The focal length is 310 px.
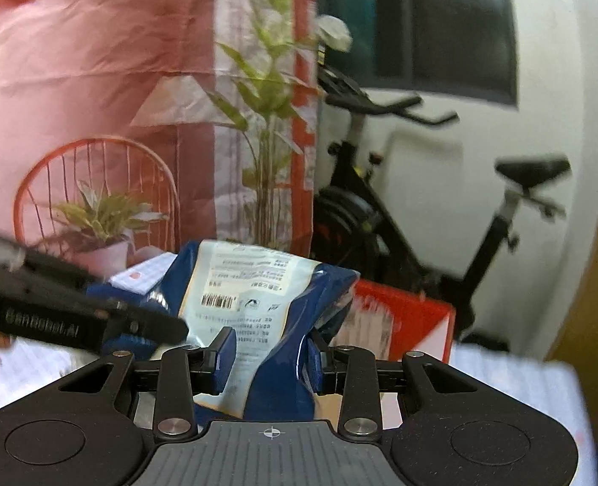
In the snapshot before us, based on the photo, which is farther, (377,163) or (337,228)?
(337,228)

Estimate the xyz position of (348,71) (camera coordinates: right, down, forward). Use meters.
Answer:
(0.263, -0.861, 1.415)

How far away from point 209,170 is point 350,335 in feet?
1.827

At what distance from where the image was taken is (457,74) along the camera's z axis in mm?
1061

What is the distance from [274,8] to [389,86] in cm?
73.0

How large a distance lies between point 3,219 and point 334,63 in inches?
59.22

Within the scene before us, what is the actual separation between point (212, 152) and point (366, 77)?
1014 millimetres

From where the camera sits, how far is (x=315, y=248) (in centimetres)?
124.8

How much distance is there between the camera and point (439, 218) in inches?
45.60

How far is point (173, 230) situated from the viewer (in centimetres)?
74.4

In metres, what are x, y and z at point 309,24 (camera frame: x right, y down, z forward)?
(0.050, -0.692, 0.834)

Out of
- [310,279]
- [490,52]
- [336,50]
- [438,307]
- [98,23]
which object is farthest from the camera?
[336,50]

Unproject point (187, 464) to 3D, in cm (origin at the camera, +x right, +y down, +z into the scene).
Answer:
(-1.8, 3.8, 4.3)

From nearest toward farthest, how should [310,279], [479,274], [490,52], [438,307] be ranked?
[310,279] < [438,307] < [479,274] < [490,52]

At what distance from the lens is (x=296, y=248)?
3.587 feet

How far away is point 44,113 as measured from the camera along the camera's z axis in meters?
0.425

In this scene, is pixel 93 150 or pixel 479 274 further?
pixel 479 274

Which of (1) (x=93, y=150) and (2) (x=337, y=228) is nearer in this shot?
(1) (x=93, y=150)

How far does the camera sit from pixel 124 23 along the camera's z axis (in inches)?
18.72

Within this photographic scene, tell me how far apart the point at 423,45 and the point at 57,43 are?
132.5cm

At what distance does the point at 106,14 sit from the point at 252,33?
0.398m

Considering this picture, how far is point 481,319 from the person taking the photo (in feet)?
3.636

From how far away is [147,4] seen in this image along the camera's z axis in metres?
0.491
